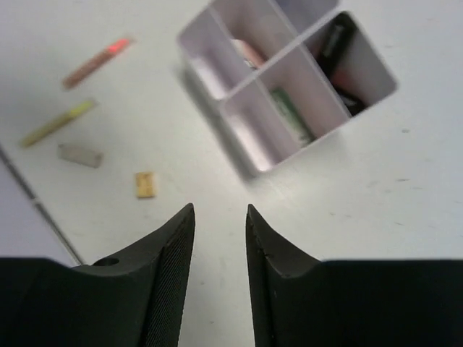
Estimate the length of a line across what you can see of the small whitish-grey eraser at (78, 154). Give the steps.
Real span ≈ 5.8 cm
Edges: (58, 149), (101, 161)
Apparent span = √((101 - 58)² + (161 - 149)²) = 45 px
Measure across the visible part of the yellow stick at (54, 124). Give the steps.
Real span ≈ 11.3 cm
Edges: (21, 145), (94, 101)
Apparent span = √((94 - 21)² + (145 - 101)²) = 85 px
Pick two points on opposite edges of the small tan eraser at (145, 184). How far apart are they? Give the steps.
Real span ≈ 3.3 cm
Edges: (145, 172), (146, 197)
Apparent span = √((146 - 145)² + (197 - 172)²) = 25 px
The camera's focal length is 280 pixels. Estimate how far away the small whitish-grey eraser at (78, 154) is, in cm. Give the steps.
Distance = focal length × real span / apparent span = 280 × 5.8 / 45 = 36.1 cm
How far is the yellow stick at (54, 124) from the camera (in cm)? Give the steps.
Distance = focal length × real span / apparent span = 280 × 11.3 / 85 = 37.2 cm
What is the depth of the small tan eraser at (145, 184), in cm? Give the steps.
Distance = focal length × real span / apparent span = 280 × 3.3 / 25 = 37.0 cm
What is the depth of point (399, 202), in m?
0.387
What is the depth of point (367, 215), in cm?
38.4
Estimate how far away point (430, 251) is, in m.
0.382
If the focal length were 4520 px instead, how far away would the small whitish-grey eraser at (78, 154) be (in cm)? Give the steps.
Distance = focal length × real span / apparent span = 4520 × 5.8 / 45 = 582.6 cm
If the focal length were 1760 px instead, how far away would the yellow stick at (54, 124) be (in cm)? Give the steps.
Distance = focal length × real span / apparent span = 1760 × 11.3 / 85 = 234.0 cm
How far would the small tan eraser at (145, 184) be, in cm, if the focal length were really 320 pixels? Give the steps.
Distance = focal length × real span / apparent span = 320 × 3.3 / 25 = 42.2 cm
